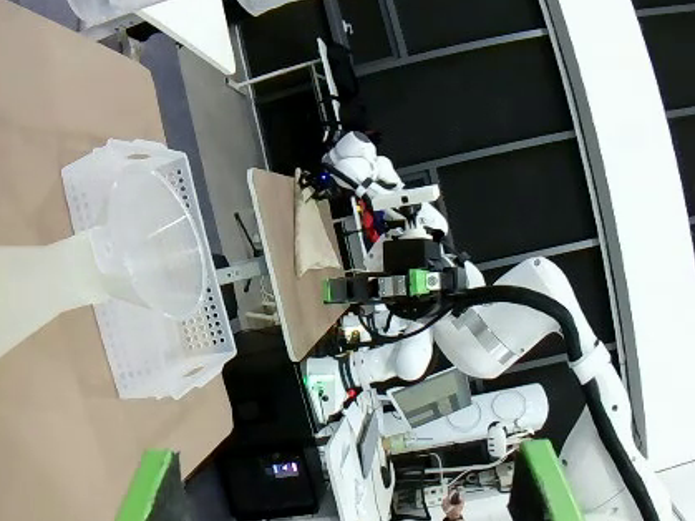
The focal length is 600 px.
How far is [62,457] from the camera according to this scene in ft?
1.65

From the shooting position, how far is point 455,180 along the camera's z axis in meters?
4.62

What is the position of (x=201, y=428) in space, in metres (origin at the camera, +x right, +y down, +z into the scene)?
(-0.207, 0.236, 0.808)

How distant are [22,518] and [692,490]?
14.218ft

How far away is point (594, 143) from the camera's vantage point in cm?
413.9

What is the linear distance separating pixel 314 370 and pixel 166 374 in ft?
4.27

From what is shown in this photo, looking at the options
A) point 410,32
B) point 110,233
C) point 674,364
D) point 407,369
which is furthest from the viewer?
point 410,32

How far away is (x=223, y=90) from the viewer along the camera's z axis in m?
4.24

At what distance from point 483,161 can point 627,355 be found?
1.87 meters

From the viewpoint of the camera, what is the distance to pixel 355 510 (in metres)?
1.94

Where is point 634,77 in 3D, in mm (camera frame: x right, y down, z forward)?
(2128, -1389, 4000)

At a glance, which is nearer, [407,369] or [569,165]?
[407,369]

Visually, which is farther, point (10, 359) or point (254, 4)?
point (254, 4)

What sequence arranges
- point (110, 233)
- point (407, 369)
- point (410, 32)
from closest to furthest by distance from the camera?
1. point (110, 233)
2. point (407, 369)
3. point (410, 32)

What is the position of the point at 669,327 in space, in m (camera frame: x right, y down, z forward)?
(2.427, 0.482, 4.072)

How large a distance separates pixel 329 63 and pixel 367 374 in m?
2.97

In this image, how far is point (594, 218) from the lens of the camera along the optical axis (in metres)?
4.40

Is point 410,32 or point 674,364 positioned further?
point 410,32

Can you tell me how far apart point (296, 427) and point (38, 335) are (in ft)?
4.79

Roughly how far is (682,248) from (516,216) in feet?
4.33

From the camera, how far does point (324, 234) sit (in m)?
2.45

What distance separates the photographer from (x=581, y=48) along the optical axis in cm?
406.3

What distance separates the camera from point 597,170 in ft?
13.70
